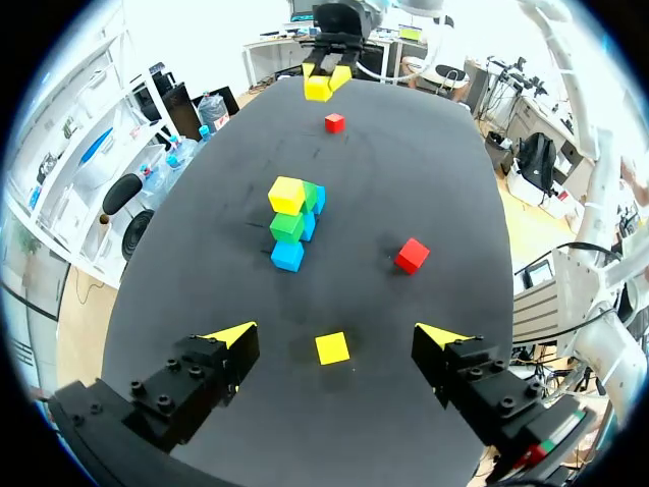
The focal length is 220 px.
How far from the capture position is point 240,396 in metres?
0.204

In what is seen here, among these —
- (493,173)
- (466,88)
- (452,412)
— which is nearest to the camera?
(452,412)

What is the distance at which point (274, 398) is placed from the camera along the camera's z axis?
0.204 metres

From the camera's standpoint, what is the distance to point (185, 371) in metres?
0.053

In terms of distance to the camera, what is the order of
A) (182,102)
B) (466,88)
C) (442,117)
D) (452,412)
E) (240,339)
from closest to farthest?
(240,339) → (452,412) → (442,117) → (182,102) → (466,88)

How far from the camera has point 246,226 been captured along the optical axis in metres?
0.316

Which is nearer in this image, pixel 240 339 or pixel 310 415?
pixel 240 339

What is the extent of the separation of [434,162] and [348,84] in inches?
16.87

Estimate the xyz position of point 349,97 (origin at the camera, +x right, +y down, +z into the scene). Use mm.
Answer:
(67, -414, 502)

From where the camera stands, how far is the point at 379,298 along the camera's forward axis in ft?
0.841

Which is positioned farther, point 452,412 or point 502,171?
point 502,171

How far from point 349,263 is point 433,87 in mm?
2340

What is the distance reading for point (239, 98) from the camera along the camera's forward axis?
214.6 centimetres

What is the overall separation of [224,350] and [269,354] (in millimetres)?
188

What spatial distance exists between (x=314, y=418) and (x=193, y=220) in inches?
14.14

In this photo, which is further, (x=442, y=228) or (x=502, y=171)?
(x=502, y=171)

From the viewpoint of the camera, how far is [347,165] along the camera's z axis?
0.365 meters

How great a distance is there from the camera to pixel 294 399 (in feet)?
0.666

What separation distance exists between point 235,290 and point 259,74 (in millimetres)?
3241

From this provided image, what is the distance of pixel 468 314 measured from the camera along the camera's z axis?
234mm

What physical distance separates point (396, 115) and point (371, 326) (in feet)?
1.602

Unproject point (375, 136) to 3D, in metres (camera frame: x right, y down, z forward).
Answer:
(0.105, -0.229, 0.406)

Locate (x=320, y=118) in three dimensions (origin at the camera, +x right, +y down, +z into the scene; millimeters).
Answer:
(-13, -295, 447)
